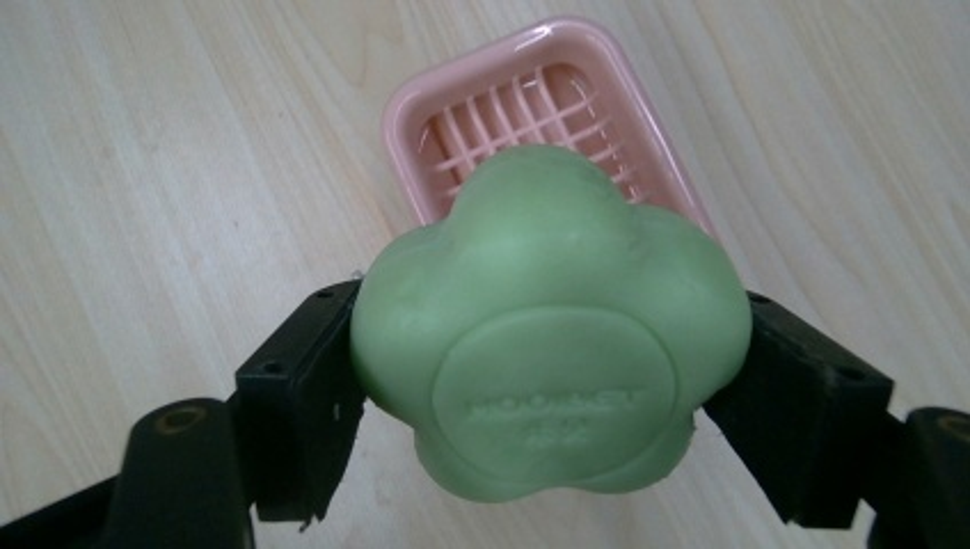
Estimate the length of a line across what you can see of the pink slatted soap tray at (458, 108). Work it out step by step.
Physical size ~ 8.8 cm
Opposite edges: (385, 115), (659, 128)
Size in the image = sqrt((659 - 385)**2 + (128 - 115)**2) = 274 px
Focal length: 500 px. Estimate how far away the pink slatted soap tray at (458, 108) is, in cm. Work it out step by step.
Distance = focal length * physical size / size in the image = 500 * 8.8 / 274 = 16.1 cm
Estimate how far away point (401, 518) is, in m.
0.18
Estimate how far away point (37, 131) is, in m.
0.19
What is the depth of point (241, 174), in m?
0.19
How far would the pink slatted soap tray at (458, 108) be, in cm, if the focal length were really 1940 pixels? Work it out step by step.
Distance = focal length * physical size / size in the image = 1940 * 8.8 / 274 = 62.3 cm
